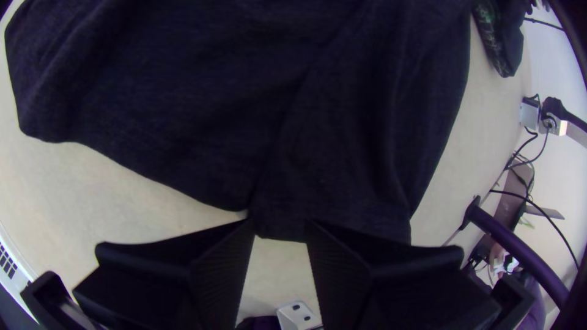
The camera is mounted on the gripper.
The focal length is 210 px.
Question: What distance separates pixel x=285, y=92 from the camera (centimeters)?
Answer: 10.4 cm

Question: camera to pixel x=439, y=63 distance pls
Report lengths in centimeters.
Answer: 11.7 cm

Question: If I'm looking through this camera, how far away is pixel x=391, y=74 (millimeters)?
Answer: 111 mm

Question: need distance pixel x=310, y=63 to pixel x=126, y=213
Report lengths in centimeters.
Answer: 14.0 cm

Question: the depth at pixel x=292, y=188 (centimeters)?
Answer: 12.3 cm

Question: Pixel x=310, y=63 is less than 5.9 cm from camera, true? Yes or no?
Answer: No

